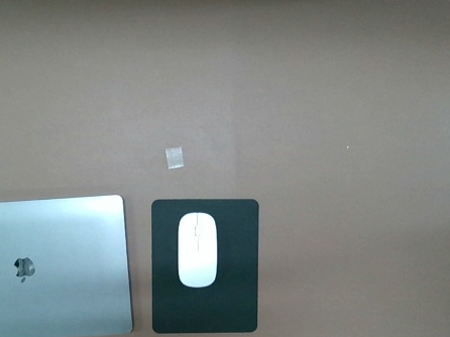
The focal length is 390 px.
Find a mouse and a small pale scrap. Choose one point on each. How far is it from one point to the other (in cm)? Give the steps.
Mouse: at (197, 227), depth ≈ 59.8 cm
Small pale scrap: at (173, 153), depth ≈ 59.2 cm
Offset in the image plane ≈ 11.7 cm
Depth offset = 59.8 − 59.2 = 0.6 cm
Straight-line distance = √(offset in the image plane² + depth offset²) = √(11.7² + 0.6²) = 11.7 cm
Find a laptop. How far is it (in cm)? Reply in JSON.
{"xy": [29, 269], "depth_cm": 58.6}
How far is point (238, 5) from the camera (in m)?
0.58
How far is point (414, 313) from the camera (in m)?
0.62
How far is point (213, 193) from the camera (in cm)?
59.7
